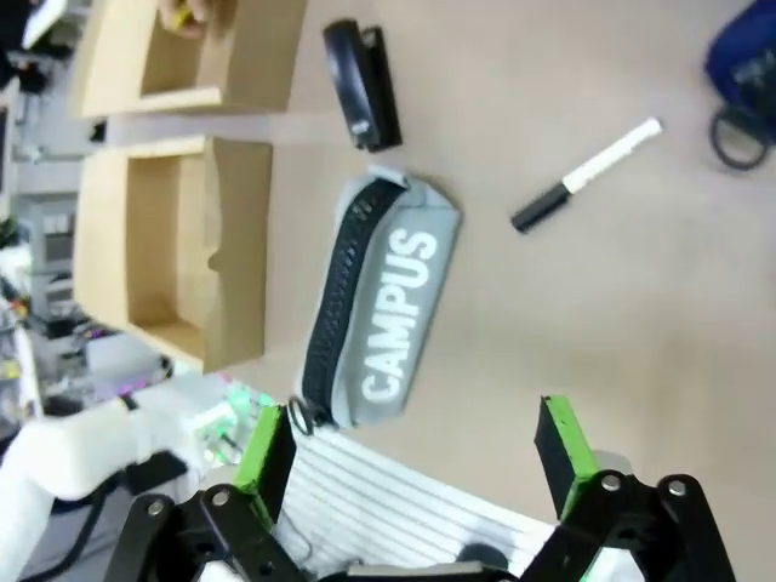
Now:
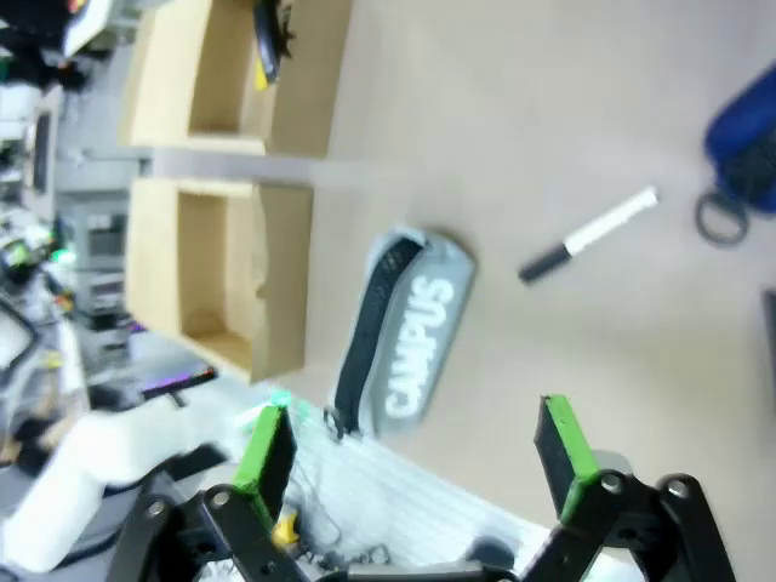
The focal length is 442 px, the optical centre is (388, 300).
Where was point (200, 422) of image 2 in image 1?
[154, 427]
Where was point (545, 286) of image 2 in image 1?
[542, 235]
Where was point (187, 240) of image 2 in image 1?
[134, 215]
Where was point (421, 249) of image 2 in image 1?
[399, 189]
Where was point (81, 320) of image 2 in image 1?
[38, 327]
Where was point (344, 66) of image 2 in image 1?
[311, 15]
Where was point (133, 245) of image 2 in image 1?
[82, 225]
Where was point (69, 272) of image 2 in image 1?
[25, 276]
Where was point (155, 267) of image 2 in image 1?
[101, 248]
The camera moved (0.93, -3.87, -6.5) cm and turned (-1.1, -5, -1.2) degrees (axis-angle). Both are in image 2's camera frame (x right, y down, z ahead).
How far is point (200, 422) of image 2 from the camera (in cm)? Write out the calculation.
In image 1: (154, 427)
Lens distortion: too large to triangulate
Estimated depth ≈ 74.8 cm
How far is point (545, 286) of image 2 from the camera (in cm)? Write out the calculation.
In image 1: (542, 235)
Lens distortion: too large to triangulate
Estimated depth ≈ 36.6 cm
